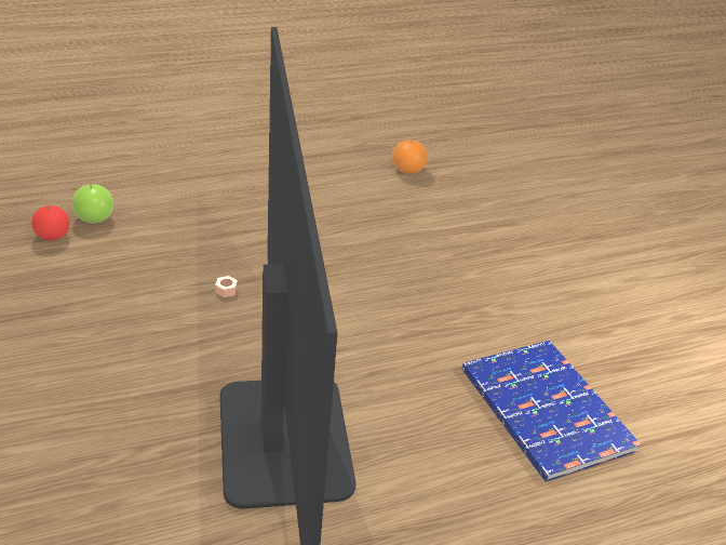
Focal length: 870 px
The book located at (550, 410) appears at a camera distance of 1.25 m.
The range from the camera to the monitor located at (288, 354) is 1.02 m.
By my estimate, the nut located at (226, 287) is 1.41 m from the camera.
Between the surface at (228, 190) and the surface at (249, 480), the object deeper in the scene is the surface at (228, 190).
